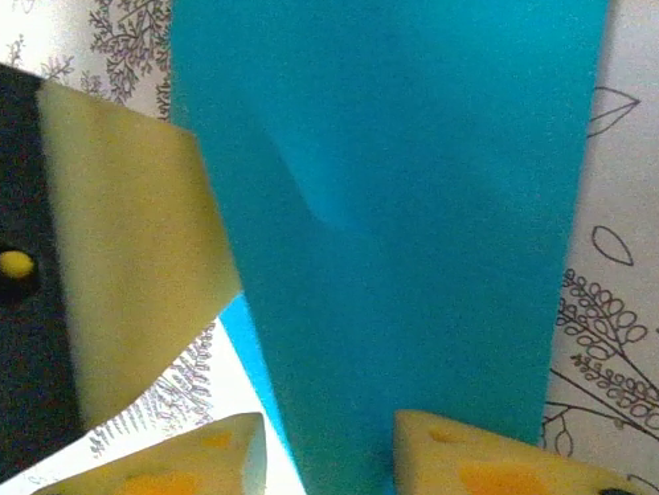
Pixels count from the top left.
- measured distance the surface at (434, 391) to the surface at (524, 266): 2.7 cm
- measured distance the surface at (564, 164) to the surface at (569, 281): 1.8 cm
- measured distance the surface at (291, 111) to the surface at (41, 493): 6.9 cm
- the surface at (524, 266) depth: 8.1 cm
- the surface at (9, 339) camera range: 4.8 cm
- the surface at (569, 281) range from camera: 7.9 cm
- sensor-to-surface at (434, 391) distance: 9.2 cm
